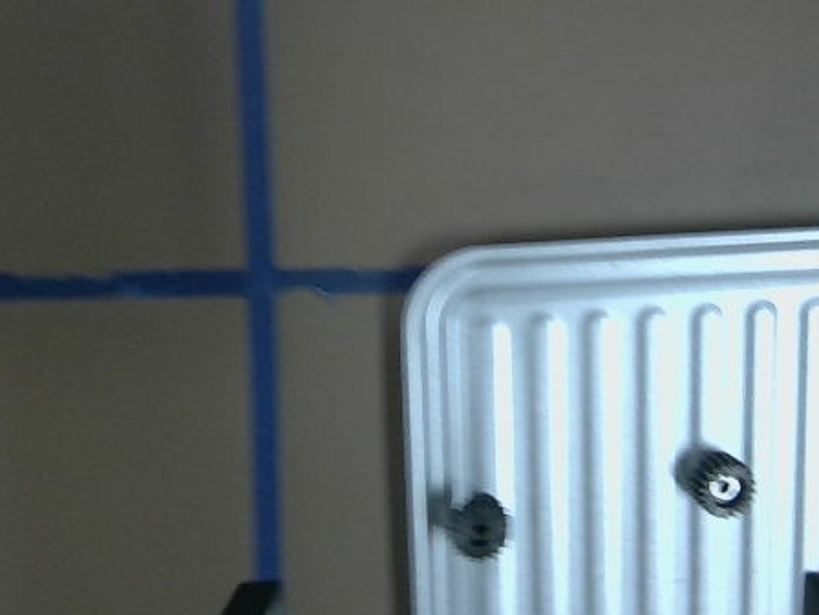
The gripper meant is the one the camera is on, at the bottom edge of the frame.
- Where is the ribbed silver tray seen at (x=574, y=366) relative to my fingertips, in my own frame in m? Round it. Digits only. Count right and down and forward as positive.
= (+0.02, -0.01, +0.15)
